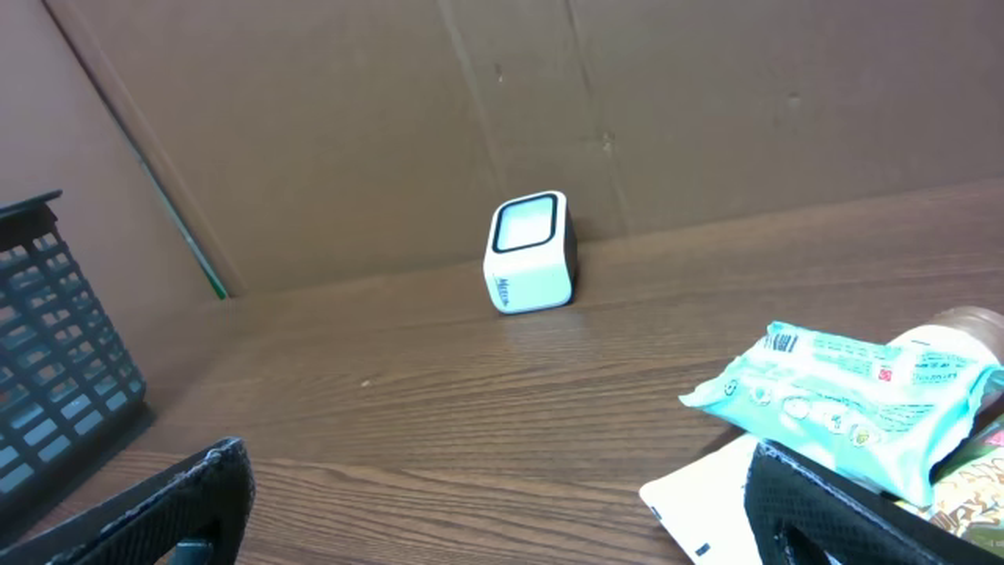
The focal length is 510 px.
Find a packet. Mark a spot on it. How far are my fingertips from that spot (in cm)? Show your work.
Where the fingertips would meet: pixel (496, 467), depth ≈ 9.5 cm
Packet: pixel (869, 405), depth ≈ 23.0 cm
Ahead = object depth - fingertip depth = 23.0 - 9.5 = 13.5 cm
Right of the fingertips ≈ 17.0 cm
Down from the fingertips ≈ 2.2 cm
Total distance = √(ahead² + right² + down²) = √(13.5² + 17.0² + 2.2²) = 21.8 cm
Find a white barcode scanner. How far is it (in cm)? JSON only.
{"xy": [531, 253], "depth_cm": 52.9}
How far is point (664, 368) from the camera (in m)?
0.394
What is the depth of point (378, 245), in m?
0.814
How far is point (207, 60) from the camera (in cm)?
76.7
